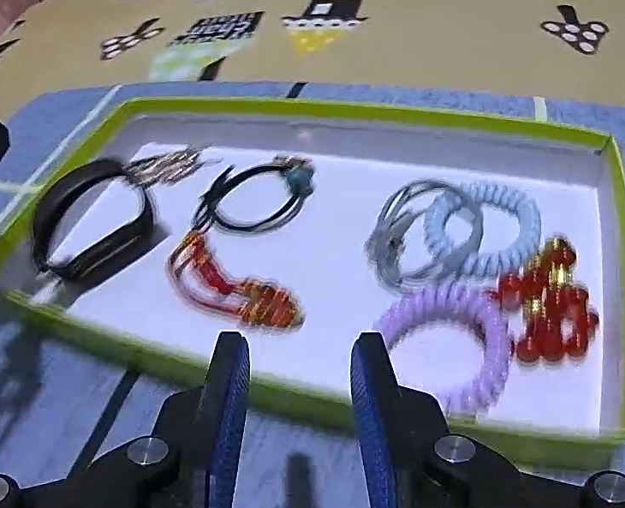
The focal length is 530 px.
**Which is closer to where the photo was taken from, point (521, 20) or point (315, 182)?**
point (315, 182)

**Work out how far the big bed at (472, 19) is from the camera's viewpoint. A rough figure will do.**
54 cm

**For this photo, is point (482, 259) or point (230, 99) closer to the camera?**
point (482, 259)

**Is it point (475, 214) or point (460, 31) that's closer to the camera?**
point (475, 214)

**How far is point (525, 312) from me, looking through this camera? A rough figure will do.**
19 cm

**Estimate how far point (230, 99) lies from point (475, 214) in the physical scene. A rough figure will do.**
15 cm

